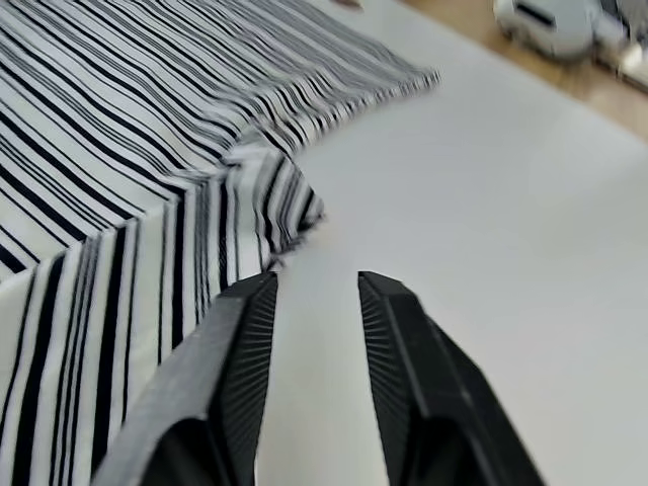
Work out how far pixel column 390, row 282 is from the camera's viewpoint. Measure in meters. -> ~0.085m
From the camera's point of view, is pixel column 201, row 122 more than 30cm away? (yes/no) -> No
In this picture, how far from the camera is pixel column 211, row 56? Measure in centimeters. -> ~24.9cm
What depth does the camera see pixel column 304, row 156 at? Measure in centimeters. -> ~19.7cm
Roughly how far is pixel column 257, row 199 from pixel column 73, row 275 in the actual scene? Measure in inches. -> ~3.4in
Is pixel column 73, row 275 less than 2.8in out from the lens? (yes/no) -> No
